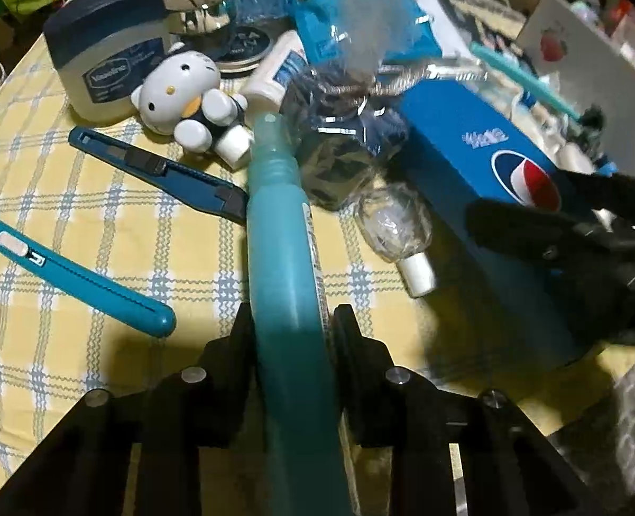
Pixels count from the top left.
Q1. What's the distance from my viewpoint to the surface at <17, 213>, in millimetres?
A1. 118 millimetres.

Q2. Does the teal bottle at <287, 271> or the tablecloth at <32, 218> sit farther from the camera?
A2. The tablecloth.

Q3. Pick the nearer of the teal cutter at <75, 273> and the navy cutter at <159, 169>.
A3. The teal cutter.

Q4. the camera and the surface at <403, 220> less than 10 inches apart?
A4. Yes.

